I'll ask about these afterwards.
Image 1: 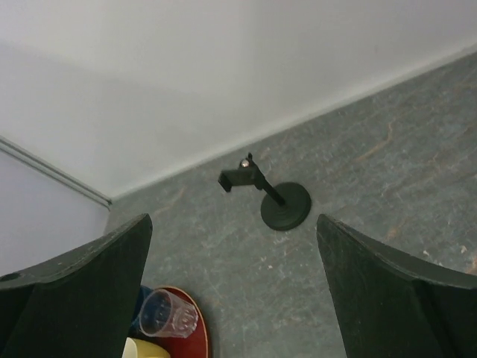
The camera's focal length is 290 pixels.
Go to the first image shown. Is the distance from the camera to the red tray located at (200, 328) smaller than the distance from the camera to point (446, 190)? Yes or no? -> no
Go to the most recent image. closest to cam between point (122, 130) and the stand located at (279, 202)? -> stand located at (279, 202)
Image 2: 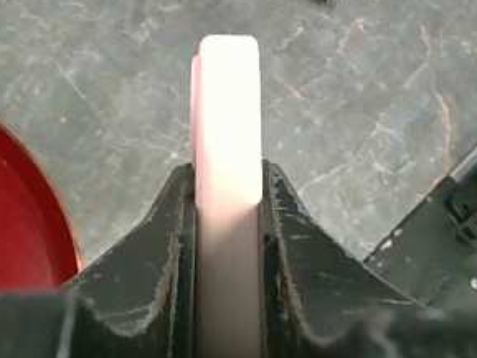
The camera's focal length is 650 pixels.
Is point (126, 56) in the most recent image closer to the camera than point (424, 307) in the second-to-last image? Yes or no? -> no
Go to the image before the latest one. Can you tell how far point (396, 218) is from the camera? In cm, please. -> 49.6
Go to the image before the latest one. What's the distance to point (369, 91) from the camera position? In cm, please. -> 67.3
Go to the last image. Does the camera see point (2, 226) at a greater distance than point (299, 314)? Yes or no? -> yes
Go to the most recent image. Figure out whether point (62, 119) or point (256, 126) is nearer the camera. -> point (256, 126)
